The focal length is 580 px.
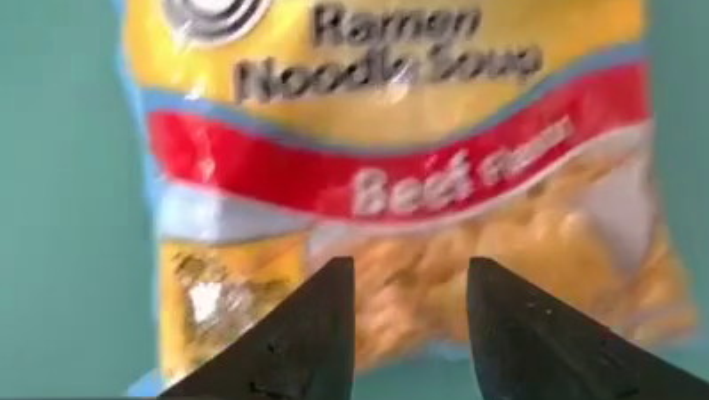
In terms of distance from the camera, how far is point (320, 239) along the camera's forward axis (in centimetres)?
12.8

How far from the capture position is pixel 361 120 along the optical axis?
0.126 metres

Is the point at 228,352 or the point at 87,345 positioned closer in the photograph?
the point at 228,352

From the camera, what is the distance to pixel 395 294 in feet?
0.428

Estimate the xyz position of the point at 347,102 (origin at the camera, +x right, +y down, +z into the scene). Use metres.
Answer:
(-0.002, -0.021, 0.125)

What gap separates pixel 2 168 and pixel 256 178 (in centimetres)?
8.6

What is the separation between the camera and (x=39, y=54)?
165 millimetres

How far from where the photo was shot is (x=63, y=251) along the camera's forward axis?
160 millimetres

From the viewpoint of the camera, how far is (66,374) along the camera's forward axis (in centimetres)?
15.7

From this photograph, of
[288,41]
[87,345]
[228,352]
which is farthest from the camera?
[87,345]

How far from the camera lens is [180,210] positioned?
127 mm

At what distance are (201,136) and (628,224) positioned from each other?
10.0cm

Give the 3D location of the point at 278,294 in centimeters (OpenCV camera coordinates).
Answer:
(-1.7, 2.0, 12.7)

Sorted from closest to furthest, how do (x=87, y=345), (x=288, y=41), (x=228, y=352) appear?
(x=228, y=352), (x=288, y=41), (x=87, y=345)

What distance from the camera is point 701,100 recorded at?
169 millimetres

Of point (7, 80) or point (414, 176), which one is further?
point (7, 80)

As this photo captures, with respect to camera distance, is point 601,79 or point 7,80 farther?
point 7,80

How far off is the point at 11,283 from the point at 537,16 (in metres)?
0.153

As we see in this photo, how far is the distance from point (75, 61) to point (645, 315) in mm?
168

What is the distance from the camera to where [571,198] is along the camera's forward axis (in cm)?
13.3

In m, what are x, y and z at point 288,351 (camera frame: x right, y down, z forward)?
(-0.008, 0.018, 0.069)

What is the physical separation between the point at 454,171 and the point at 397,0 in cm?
3.9

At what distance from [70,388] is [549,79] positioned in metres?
0.147
